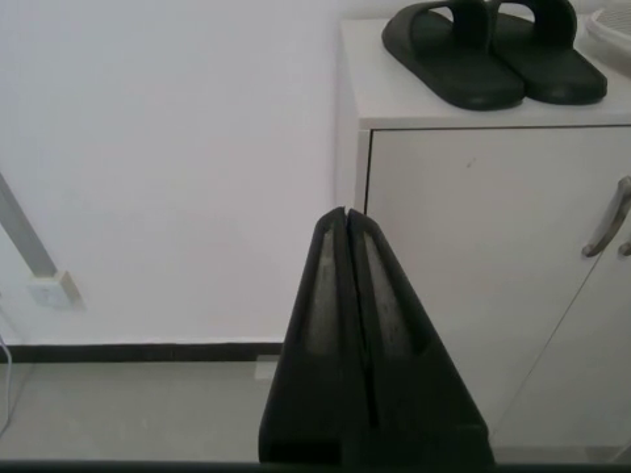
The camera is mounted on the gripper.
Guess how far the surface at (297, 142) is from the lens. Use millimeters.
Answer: I'd say 671 mm.
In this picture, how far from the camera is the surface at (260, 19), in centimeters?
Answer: Estimated at 56.6 cm.
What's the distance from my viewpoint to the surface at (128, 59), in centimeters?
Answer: Roughly 58.7 cm from the viewpoint.
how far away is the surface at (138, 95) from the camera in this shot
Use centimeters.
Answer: The depth is 61.9 cm.
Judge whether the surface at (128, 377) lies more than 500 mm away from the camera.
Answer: Yes.
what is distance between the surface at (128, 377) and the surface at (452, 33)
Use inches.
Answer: That's roughly 38.8 in.
